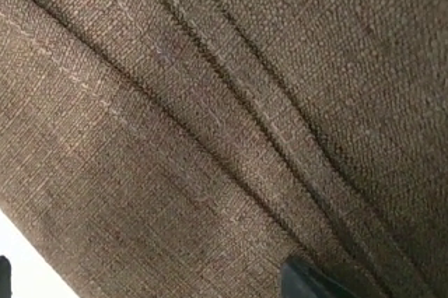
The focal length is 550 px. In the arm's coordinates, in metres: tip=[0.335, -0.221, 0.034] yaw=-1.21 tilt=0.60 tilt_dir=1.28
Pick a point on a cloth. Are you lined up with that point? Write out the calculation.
Cloth: pixel (213, 70)
Spot straight below the gripper: (154, 265)
Error right in the image: about 0.013 m
Error up in the image: about 0.054 m
Image right, in the arm's axes = (cos(yaw), sin(yaw)) = (cos(-1.21), sin(-1.21)) = (0.353, -0.936)
Image up, in the arm's axes = (-sin(yaw), cos(yaw)) = (0.936, 0.353)
Move = error right * image right + error up * image up = 0.013 * (0.353, -0.936) + 0.054 * (0.936, 0.353) = (0.055, 0.007) m
Goal = tip + move = (0.335, -0.221) + (0.055, 0.007) = (0.390, -0.214) m
Length of the move = sqrt(0.055^2 + 0.007^2) = 0.055 m
Lined up (within 0.02 m)? 0.055 >= 0.02, so no
